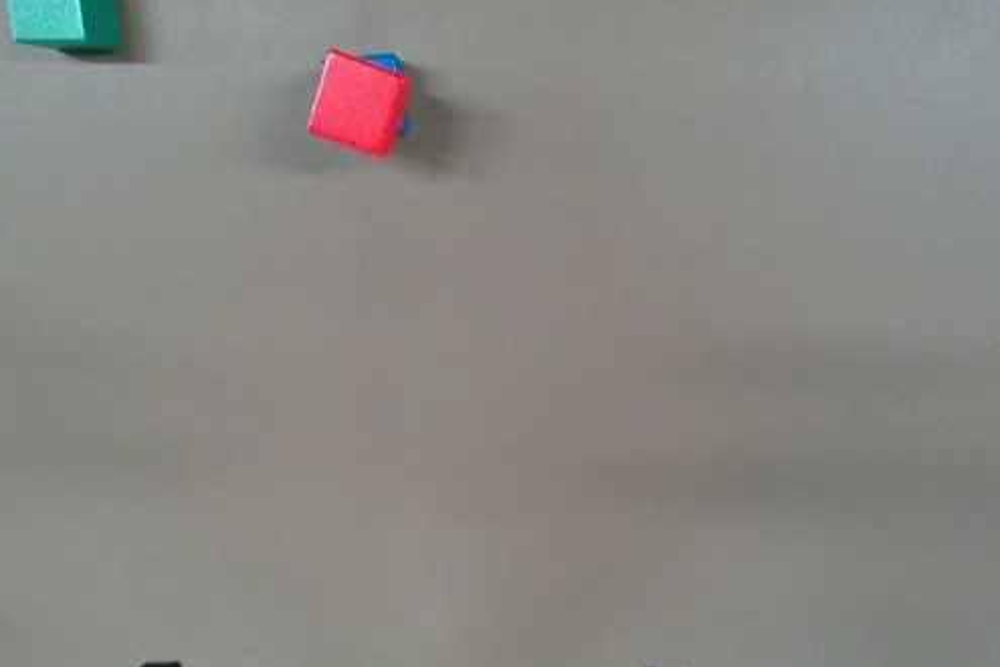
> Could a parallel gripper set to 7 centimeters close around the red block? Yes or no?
Yes.
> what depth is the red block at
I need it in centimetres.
46.7 centimeters.
